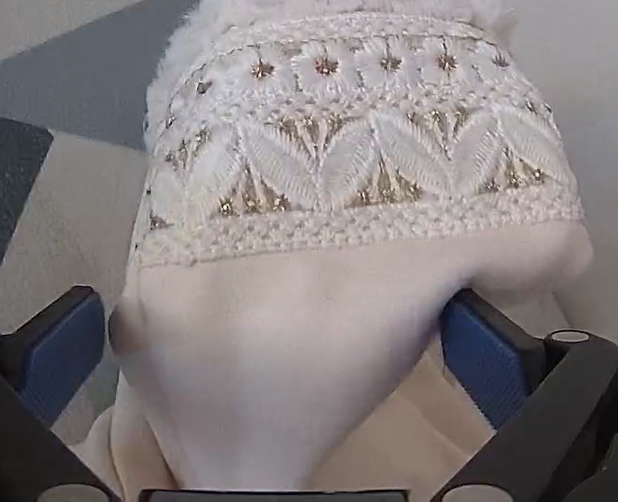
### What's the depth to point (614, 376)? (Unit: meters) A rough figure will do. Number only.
0.09

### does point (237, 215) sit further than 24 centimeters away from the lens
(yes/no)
No.

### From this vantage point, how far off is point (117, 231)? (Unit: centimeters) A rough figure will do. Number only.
20

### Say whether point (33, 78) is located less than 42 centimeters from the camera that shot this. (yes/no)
Yes.

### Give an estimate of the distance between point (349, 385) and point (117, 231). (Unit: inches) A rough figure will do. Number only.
4

